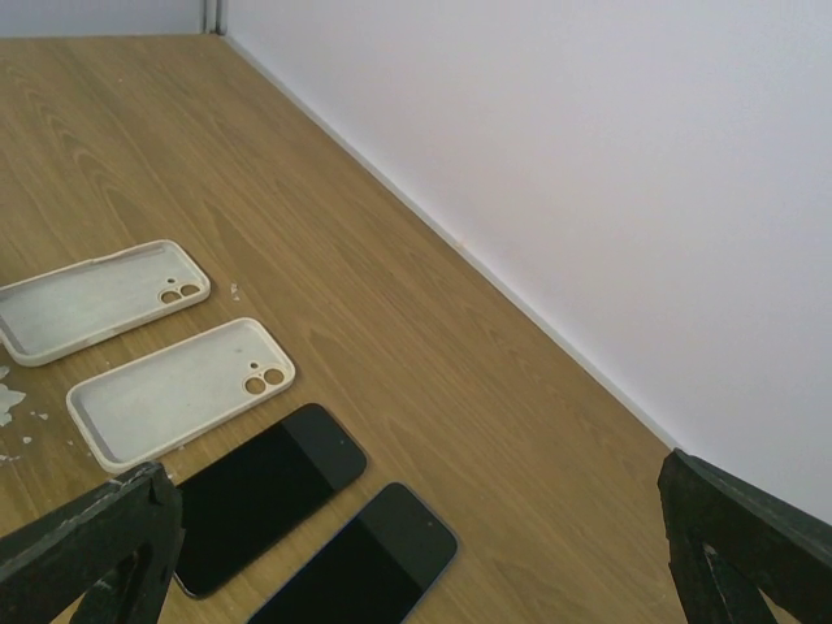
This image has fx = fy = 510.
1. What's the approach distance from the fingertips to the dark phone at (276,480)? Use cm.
19.9 cm
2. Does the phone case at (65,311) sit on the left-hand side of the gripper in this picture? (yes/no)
yes
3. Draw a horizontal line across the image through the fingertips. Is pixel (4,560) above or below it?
below
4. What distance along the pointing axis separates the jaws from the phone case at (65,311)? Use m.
0.283 m
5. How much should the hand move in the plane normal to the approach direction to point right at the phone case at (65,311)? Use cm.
27.6 cm to the left and 10.0 cm down
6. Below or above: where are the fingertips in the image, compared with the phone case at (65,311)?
below
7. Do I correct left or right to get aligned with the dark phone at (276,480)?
left
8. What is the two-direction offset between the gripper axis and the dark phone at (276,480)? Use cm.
10.1 cm to the left and 19.3 cm down
